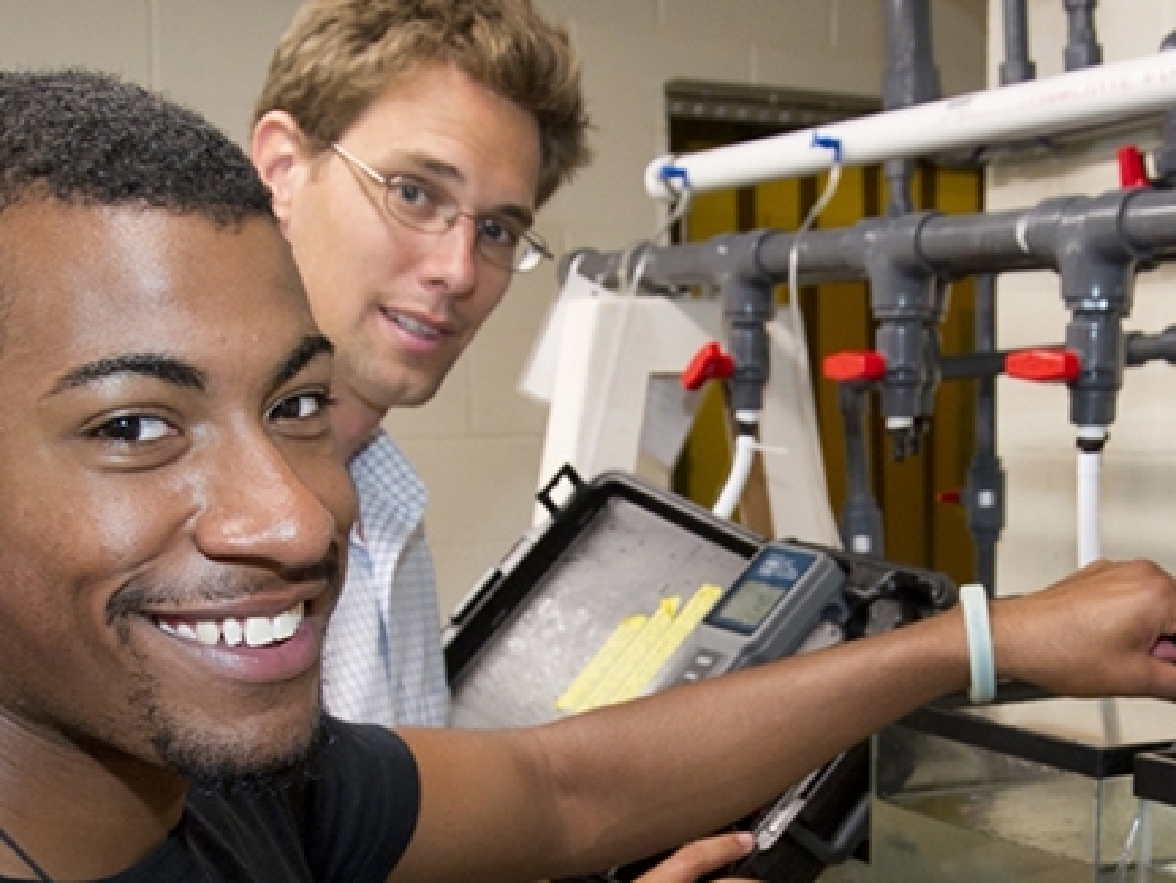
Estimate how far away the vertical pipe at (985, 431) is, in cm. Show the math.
Endpoints: (985, 276), (985, 584)
Actual span ≈ 24.9 cm
Span in pixels = 584 - 276 = 308 px
Focal length ≈ 1660 px
Depth = focal length · actual span / span in pixels = 1660 · 24.9 / 308 = 134.2 cm
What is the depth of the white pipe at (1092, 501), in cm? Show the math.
Endpoints: (1090, 437), (1089, 565)
Actual span ≈ 8.7 cm
Span in pixels = √((1090 - 1089)² + (565 - 437)²) = 128 px
Depth = focal length · actual span / span in pixels = 1660 · 8.7 / 128 = 112.8 cm
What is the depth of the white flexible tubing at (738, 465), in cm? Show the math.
Endpoints: (751, 418), (725, 520)
Actual span ≈ 9.0 cm
Span in pixels = √((751 - 725)² + (520 - 418)²) = 105 px
Depth = focal length · actual span / span in pixels = 1660 · 9.0 / 105 = 142.3 cm
